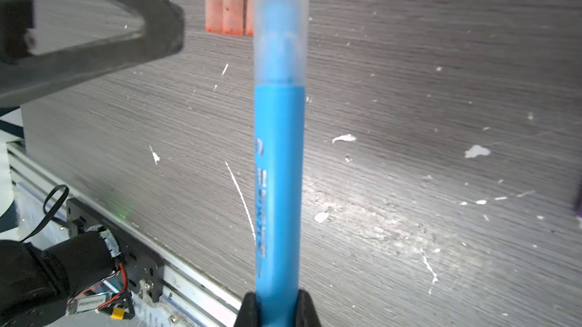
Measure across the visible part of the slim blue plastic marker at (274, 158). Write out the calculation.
True span ≈ 1.4 cm
Endpoints: (255, 158), (302, 158)
Apparent span = 302 − 255 = 47 px
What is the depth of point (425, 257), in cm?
16.5
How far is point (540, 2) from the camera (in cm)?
11.8
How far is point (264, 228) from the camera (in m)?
0.08
